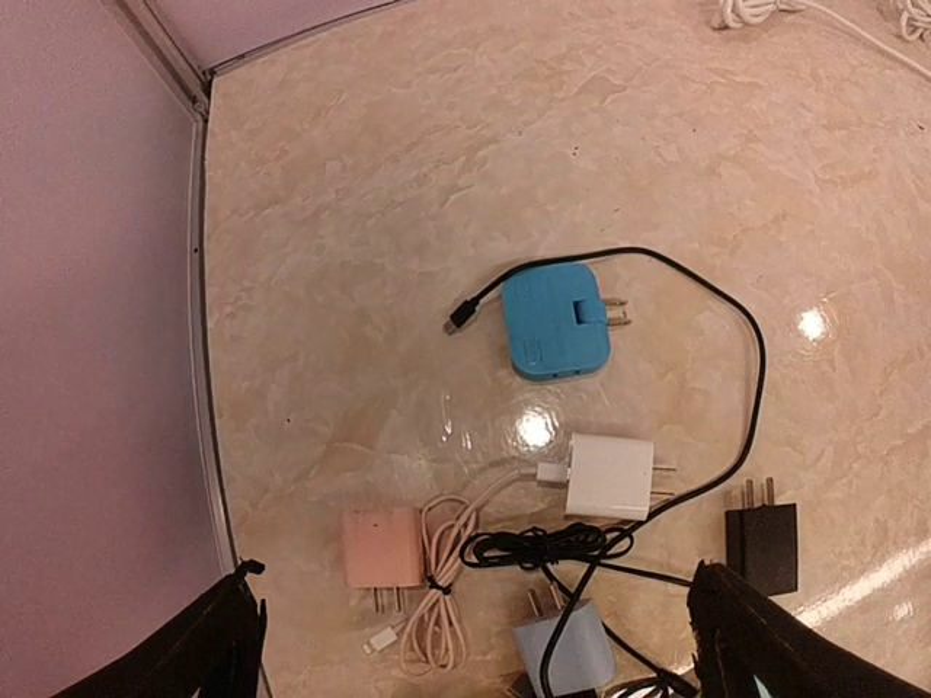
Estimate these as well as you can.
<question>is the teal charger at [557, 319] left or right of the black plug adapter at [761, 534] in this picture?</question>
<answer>left</answer>
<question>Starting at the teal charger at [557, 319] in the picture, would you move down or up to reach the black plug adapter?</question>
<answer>down</answer>
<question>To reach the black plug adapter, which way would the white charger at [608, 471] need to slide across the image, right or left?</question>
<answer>right</answer>
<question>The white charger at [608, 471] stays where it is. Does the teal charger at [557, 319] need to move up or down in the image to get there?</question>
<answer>down</answer>
